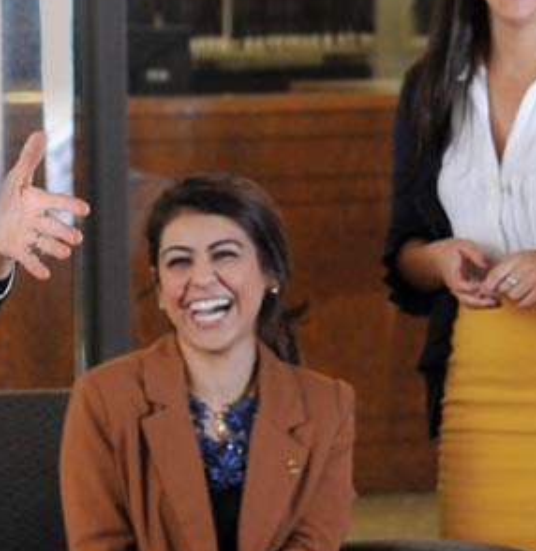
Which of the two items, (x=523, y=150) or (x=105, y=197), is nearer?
(x=523, y=150)

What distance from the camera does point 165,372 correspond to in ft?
22.4

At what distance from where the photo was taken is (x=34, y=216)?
4.98 meters

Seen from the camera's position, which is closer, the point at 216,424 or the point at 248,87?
the point at 216,424

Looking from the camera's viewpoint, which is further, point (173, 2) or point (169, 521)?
point (173, 2)

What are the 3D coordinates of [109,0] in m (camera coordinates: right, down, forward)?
(-0.30, -0.52, 9.02)

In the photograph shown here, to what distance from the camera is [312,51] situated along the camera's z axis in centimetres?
955

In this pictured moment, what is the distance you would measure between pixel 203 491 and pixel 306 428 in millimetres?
227

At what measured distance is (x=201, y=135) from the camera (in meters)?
9.34

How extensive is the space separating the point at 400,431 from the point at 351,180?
52 cm

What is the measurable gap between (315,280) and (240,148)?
32 centimetres

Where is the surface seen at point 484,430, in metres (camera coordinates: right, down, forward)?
(0.33, 0.24, 7.28)

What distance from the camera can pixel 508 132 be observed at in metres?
7.24

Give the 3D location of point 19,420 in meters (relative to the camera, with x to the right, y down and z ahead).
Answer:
(-0.40, 0.23, 7.54)

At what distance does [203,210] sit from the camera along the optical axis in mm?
6899

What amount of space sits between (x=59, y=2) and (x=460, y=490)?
77.0 inches

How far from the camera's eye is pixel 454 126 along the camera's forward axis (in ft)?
24.0

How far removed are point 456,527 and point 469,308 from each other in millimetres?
389

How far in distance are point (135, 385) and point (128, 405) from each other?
0.04 metres

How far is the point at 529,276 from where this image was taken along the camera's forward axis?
6.97 metres

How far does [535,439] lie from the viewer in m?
7.23
